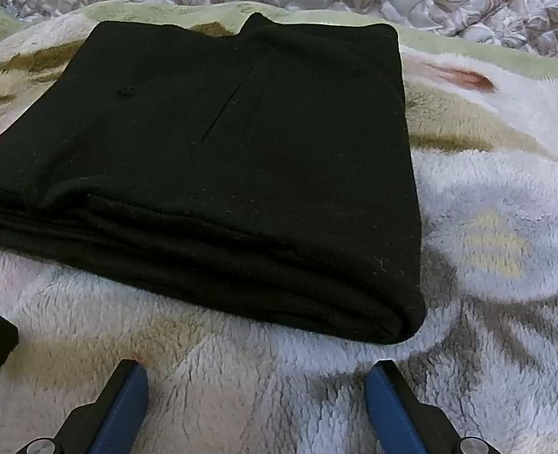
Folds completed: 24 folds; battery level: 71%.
I need the depth offset of the spot at (451, 98) relative to the spot at (143, 321), please. Give it in m. Roughly is fine. Answer in a sentence.
It's 0.09 metres deeper.

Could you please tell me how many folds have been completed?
24 folds have been completed.

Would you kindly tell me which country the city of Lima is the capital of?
Lima is the capital of Peru.

Is it the spot at (111, 0) or the spot at (59, 113) that's farther from the camera? Tell me briefly.
The spot at (111, 0), by depth.

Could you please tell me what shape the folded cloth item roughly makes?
The folded cloth item is roughly rectangular.

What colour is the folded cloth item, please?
The folded cloth item is black.

Let me know the depth of the spot near (205, 169). Give it in m. Roughly is fine. Answer in a sentence.
I'd say 0.14 metres.

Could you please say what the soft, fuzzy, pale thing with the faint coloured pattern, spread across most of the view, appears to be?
It appears to be a plush blanket.

